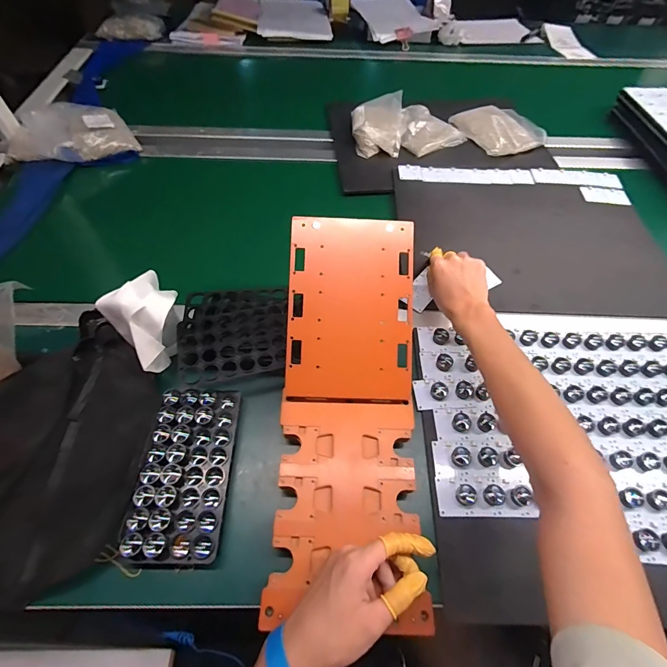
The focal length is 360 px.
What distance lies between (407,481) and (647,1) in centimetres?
282.2

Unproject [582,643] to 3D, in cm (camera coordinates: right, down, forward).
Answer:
(15.8, 19.7, 22.9)

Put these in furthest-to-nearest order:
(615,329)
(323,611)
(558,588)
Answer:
(615,329), (323,611), (558,588)

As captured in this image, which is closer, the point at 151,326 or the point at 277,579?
the point at 277,579

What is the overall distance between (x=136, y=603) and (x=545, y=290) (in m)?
0.925

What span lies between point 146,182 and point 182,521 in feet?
2.391

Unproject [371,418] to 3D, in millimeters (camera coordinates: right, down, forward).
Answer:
(49, 107, 456)

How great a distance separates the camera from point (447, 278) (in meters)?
0.512

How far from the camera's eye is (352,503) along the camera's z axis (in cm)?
40.7

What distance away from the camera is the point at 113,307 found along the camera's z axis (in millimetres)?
441

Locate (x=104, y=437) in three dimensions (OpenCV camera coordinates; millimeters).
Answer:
(-284, 129, 447)

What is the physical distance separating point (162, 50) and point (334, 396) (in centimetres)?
122.6

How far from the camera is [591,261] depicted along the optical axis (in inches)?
30.54

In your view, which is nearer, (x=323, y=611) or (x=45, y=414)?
(x=323, y=611)

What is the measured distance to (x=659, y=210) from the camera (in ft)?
2.620

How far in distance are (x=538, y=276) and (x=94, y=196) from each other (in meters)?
1.013

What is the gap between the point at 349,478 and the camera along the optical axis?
42.1 centimetres

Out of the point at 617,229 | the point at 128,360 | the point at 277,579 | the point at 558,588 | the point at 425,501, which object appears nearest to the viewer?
the point at 558,588

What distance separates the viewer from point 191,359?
0.471 m

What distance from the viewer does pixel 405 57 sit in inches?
45.49

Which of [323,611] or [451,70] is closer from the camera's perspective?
[323,611]

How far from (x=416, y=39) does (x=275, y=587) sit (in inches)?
56.82

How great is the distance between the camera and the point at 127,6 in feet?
3.962
